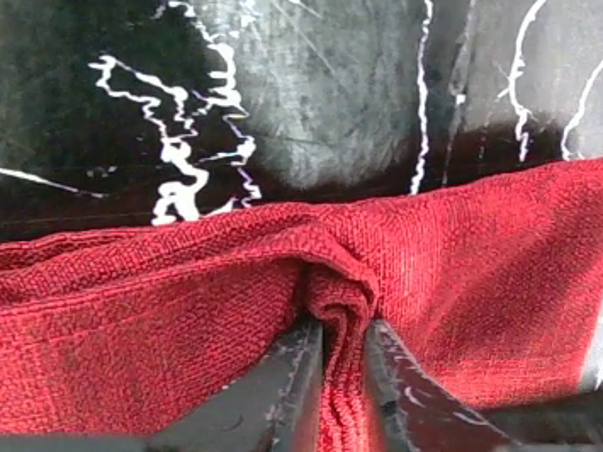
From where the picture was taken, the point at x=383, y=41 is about 5.2 in away.
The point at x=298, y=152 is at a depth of 5.3 in.
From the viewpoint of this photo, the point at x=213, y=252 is 5.1 in away.
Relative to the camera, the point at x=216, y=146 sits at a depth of 5.0 in.
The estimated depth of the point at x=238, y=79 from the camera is 4.9 in.
